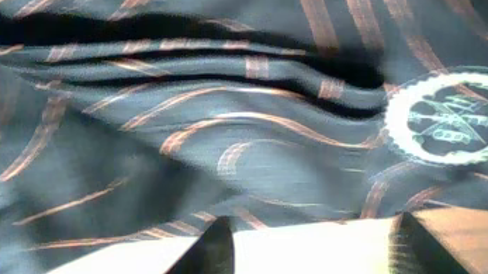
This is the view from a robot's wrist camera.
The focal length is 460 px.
Compared with the fingertips, the navy garment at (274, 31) sits off to the side by 1 cm to the left.
